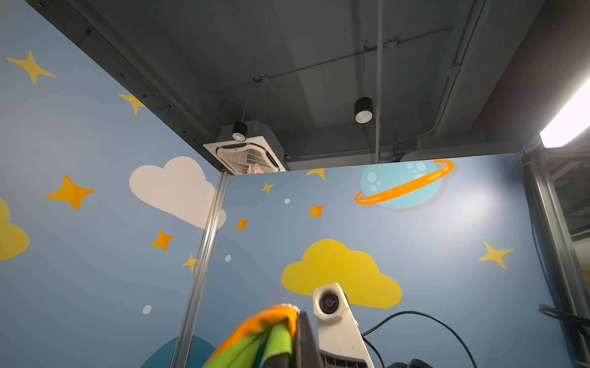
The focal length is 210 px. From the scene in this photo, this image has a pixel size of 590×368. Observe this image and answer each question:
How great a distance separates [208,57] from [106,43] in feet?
2.73

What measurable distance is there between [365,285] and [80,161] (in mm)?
759

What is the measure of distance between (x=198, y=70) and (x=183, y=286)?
2.38 meters

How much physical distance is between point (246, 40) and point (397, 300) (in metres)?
2.35

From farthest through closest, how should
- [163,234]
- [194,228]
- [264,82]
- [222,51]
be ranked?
[264,82]
[222,51]
[194,228]
[163,234]

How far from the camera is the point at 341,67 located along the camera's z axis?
2.14 metres

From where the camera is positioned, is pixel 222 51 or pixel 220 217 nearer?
pixel 220 217

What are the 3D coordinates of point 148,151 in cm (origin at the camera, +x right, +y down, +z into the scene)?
(-41.0, -13.6, 59.4)

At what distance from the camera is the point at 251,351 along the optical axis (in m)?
0.07

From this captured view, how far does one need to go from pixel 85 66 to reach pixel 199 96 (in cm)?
228.1

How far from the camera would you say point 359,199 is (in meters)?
0.67

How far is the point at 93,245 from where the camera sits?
1.572ft

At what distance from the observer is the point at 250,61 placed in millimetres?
2173

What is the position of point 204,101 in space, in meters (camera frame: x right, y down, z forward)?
(-1.067, -1.147, 2.529)

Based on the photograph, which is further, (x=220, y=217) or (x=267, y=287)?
(x=220, y=217)

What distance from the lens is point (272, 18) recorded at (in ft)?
5.93

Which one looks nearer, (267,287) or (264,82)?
(267,287)

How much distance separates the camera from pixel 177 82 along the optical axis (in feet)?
7.30

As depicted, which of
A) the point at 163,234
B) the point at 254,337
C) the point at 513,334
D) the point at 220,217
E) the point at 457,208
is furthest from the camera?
the point at 220,217

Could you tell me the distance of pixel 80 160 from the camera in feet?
1.51

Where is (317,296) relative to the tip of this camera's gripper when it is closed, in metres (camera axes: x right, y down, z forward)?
(0.030, 0.047, 0.133)

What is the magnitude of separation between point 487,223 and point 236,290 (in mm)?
760

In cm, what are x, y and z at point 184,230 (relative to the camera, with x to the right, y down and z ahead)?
(-36.4, 9.5, 70.8)

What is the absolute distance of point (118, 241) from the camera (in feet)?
1.72

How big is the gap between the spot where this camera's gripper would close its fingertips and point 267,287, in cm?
62.2

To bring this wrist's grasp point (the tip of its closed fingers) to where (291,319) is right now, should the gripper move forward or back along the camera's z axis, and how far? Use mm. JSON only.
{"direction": "back", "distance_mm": 17}

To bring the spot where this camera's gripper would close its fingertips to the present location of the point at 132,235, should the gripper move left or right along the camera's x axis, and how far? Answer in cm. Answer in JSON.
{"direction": "left", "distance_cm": 42.6}
